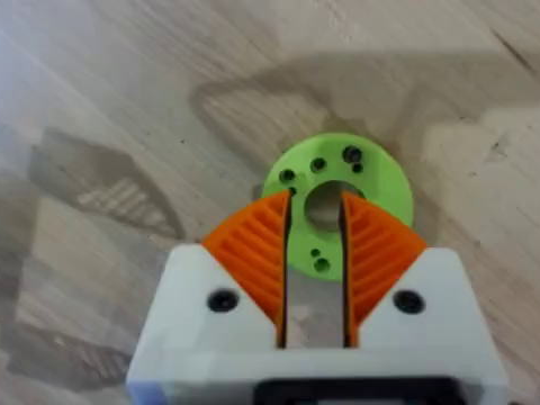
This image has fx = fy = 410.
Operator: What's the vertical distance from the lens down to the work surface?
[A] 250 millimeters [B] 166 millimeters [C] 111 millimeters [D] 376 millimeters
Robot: A
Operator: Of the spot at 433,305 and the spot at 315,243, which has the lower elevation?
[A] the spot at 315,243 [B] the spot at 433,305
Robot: A
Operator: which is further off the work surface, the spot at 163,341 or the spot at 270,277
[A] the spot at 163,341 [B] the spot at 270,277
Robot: A
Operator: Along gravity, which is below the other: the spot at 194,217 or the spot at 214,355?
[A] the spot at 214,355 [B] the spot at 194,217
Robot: B
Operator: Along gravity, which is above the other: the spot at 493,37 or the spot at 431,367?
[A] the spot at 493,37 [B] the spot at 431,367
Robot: B
